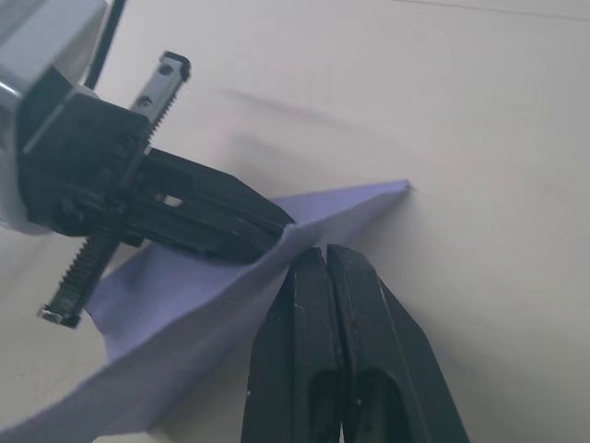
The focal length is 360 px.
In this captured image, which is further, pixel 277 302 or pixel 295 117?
pixel 295 117

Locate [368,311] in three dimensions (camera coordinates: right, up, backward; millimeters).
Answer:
(13, -17, -65)

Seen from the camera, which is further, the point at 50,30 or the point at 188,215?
the point at 188,215

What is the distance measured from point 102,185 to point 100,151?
12 millimetres

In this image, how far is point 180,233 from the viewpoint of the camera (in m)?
0.122

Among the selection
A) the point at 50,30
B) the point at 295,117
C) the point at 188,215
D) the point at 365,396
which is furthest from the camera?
the point at 295,117

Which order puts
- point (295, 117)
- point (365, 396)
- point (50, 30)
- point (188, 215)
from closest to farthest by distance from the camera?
1. point (365, 396)
2. point (50, 30)
3. point (188, 215)
4. point (295, 117)

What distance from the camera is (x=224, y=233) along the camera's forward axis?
4.72 inches

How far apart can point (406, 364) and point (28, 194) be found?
12.0cm

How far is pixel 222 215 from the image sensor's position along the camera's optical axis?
123mm

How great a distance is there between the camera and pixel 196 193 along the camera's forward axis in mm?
126

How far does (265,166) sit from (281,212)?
0.057 metres

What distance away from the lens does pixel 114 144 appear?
0.117 m

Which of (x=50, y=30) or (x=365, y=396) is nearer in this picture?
(x=365, y=396)

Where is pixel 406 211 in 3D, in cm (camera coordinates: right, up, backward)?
(4.4, 0.3, -14.1)

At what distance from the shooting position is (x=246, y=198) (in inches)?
4.95

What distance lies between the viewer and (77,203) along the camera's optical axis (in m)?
0.115

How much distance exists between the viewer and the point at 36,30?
86mm

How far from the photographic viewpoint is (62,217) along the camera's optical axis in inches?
4.76

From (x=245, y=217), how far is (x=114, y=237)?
1.96 inches

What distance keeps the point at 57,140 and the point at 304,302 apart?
0.306 ft

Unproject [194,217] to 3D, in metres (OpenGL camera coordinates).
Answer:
(-0.034, 0.001, -0.121)

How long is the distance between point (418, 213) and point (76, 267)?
130mm
